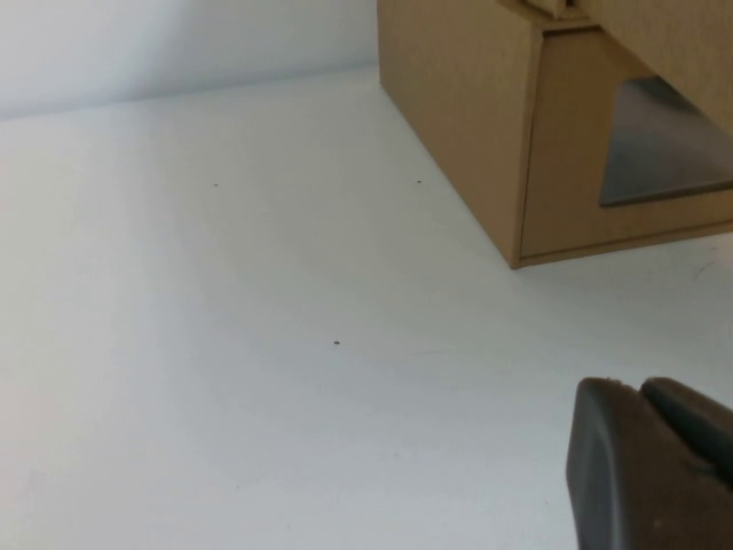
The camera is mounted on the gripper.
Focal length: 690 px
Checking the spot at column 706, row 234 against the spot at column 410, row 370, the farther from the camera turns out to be the spot at column 706, row 234.
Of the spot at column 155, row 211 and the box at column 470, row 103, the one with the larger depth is the spot at column 155, row 211.
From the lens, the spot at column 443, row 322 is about 15.2 inches away.
